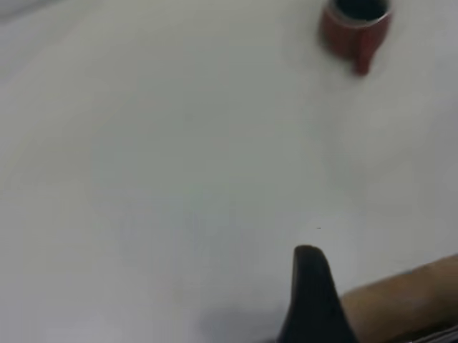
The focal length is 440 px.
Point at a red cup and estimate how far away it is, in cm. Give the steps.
Pixel: (353, 31)
Edges: (323, 37), (384, 37)
Size in pixels = 384 - 323 = 61 px
Physical size ≈ 7.8 cm
Distance from the camera = focal length · physical size / size in pixels = 440 · 7.8 / 61 = 56.3 cm
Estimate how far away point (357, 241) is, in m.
0.57
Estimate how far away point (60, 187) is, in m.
0.64
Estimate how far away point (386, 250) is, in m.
0.57
